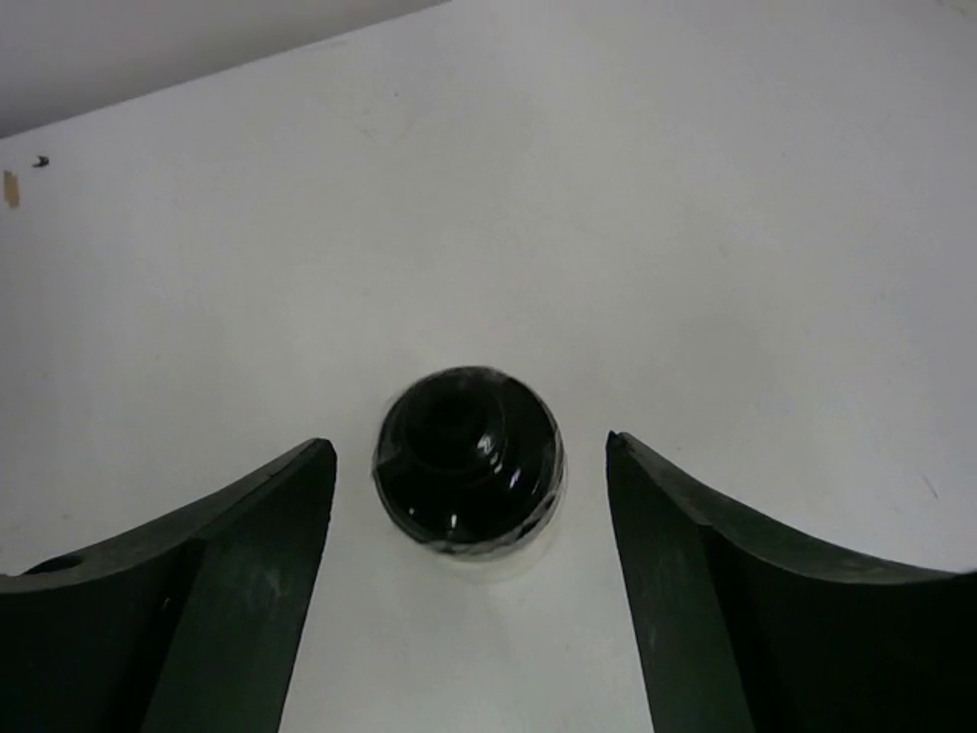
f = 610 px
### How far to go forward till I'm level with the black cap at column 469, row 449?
0.7 cm

